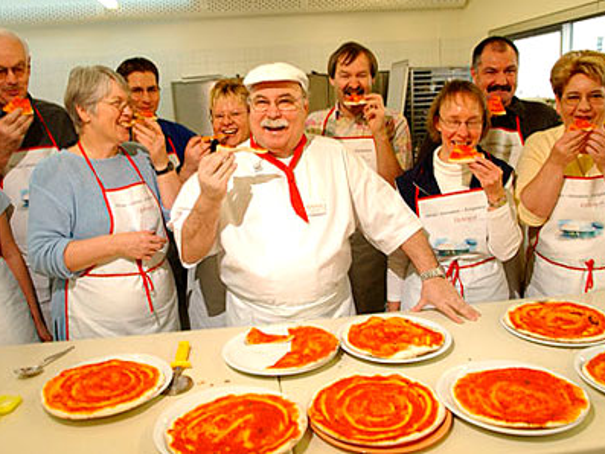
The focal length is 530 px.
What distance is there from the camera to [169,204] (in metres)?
2.27

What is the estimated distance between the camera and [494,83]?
300 cm

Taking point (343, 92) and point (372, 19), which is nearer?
point (343, 92)

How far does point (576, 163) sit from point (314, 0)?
200 inches

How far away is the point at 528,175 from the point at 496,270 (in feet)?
1.50

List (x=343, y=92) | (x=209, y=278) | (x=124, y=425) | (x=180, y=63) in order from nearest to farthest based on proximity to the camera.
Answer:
(x=124, y=425), (x=209, y=278), (x=343, y=92), (x=180, y=63)

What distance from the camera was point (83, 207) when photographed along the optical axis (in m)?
2.11

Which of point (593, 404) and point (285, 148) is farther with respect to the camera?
point (285, 148)

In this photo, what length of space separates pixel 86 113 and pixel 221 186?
74 centimetres

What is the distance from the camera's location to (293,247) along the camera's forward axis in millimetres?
2075

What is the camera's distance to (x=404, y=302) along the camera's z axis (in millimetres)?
2511

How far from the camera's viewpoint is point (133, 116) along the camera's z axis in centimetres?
222

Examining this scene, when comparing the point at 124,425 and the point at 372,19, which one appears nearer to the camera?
the point at 124,425

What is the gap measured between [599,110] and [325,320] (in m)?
1.54

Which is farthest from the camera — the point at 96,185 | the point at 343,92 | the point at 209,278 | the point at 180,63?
the point at 180,63

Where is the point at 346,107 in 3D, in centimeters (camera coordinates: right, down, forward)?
(26, -71, 313)

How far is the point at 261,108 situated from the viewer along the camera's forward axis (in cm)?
213

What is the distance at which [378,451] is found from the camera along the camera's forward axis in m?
1.17

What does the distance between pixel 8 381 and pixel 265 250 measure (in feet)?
3.23

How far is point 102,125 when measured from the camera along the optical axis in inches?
84.4

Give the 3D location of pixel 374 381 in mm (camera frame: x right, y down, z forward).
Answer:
(192, 416, 1423)

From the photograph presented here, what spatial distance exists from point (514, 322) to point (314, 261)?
0.74m

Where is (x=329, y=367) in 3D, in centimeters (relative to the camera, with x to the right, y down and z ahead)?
(8, 42, 158)
